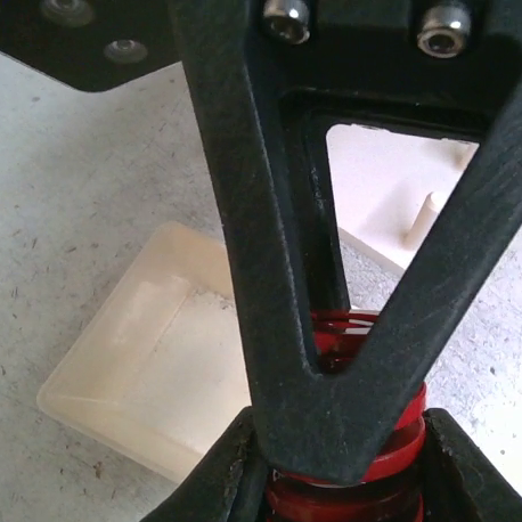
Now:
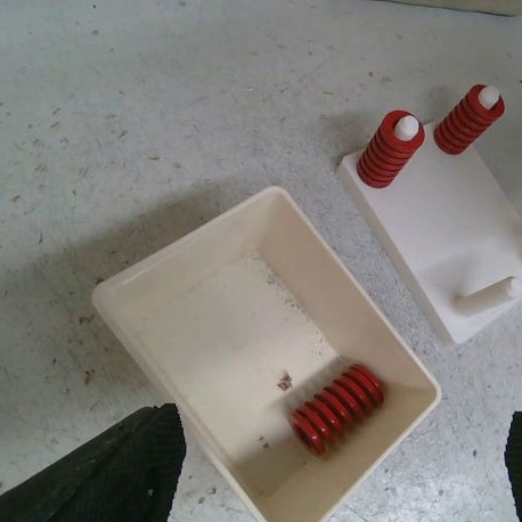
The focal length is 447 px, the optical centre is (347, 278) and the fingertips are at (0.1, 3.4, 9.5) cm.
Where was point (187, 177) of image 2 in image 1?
[108, 251]
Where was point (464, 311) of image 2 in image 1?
[415, 244]
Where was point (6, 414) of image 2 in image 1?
out of view
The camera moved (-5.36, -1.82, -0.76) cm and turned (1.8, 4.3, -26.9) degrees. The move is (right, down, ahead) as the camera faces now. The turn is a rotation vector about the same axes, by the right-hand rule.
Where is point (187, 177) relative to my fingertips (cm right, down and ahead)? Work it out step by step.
Match in image 1: (108, 251)
Lens distortion: small
With the camera's turn undone = (108, 251) rotated by (-1.8, -4.3, 26.9) degrees = (103, 147)
Parallax in x = 103 − 187 = -84 px
Pixels from centre = 103 − 347 = -244 px
Depth = (focal length × move right − pixels from centre × move ahead) / parallax = (447 × (-5.36) − (-244) × (-0.76)) / (-84) = (-2395.92 − 185.44) / (-84) = -2581.36 / (-84) = 30.7 cm
Right of the camera = (x − centre x) × depth / focal length = (187 − 347) × 30.7 / 447 = -11.0 cm
Down from the camera = (y − centre y) × depth / focal length = (177 − 278) × 30.7 / 447 = -6.9 cm
From the fingertips = (right, down, depth) − fingertips = (-11.0, -6.9, 30.7) − (0.1, 3.4, 9.5) = (-11.1, -10.3, 21.2) cm
If I closed now, would that point be between the fingertips? no
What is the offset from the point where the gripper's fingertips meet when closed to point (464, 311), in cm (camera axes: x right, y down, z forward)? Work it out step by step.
Match in image 1: (415, 244)
Lens distortion: small
With the camera's turn undone = (415, 244) rotated by (-1.8, -4.3, 26.9) degrees = (387, 284)
Parallax in x = 387 − 464 = -77 px
Pixels from centre = 387 − 347 = 40 px
Depth = (focal length × move right − pixels from centre × move ahead) / parallax = (447 × (-5.36) − 40 × (-0.76)) / (-77) = (-2395.92 − (-30.4)) / (-77) = -2365.52 / (-77) = 30.7 cm
Right of the camera = (x − centre x) × depth / focal length = (464 − 347) × 30.7 / 447 = 8.0 cm
Down from the camera = (y − centre y) × depth / focal length = (311 − 278) × 30.7 / 447 = 2.3 cm
From the fingertips = (right, down, depth) − fingertips = (8.0, 2.3, 30.7) − (0.1, 3.4, 9.5) = (7.9, -1.1, 21.2) cm
If I closed now, would that point be between the fingertips? no
